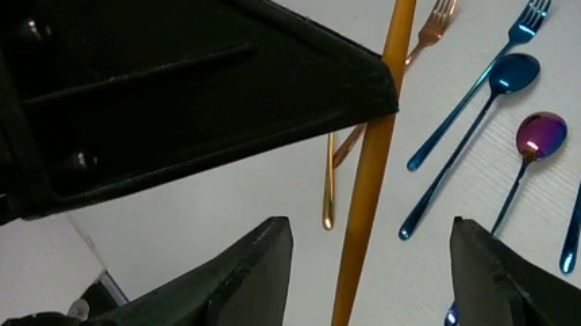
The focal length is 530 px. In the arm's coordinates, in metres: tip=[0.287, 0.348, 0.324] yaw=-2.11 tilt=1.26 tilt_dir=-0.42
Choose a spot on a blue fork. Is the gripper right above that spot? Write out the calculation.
Blue fork: pixel (530, 20)
Going straight down, the gripper lands at: (368, 229)
Offset right in the picture ≈ 0.046 m
Offset up in the picture ≈ 0.269 m
Picture right, in the arm's axes = (cos(yaw), sin(yaw)) = (cos(-2.11), sin(-2.11)) = (-0.513, -0.858)
Picture up, in the arm's axes = (-sin(yaw), cos(yaw)) = (0.858, -0.513)
Move = offset right * picture right + offset up * picture up = 0.046 * (-0.513, -0.858) + 0.269 * (0.858, -0.513) = (0.207, -0.177) m
Target = tip + move = (0.287, 0.348) + (0.207, -0.177) = (0.494, 0.171) m
Distance to move = sqrt(0.207^2 + (-0.177)^2) = 0.272 m
Lined up (within 0.02 m)? 0.272 >= 0.02, so no
